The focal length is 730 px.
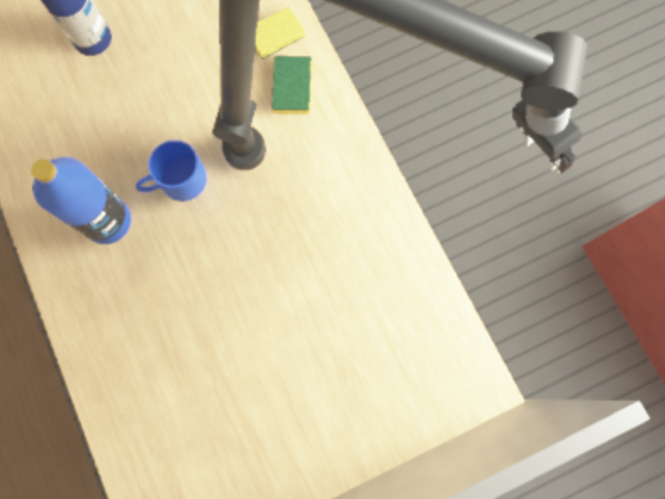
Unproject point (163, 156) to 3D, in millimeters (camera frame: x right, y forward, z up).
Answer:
(-297, 1266, 162)

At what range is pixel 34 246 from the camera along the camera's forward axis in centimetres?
128.0

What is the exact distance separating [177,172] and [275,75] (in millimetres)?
252

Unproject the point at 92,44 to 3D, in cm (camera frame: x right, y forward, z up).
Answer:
(-44.6, 131.3, 37.9)

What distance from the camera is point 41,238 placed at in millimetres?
1283

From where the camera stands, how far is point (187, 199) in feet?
4.225

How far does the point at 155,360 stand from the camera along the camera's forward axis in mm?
1245

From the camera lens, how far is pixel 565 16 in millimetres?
2281

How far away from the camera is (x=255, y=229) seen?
128.9cm

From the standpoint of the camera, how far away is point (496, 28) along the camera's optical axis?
0.737 m

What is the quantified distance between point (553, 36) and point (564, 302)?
1.455m

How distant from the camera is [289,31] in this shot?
1.336 m

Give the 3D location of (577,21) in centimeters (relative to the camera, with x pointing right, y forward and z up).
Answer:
(76.2, 227.8, 71.1)

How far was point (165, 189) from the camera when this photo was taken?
1228 millimetres
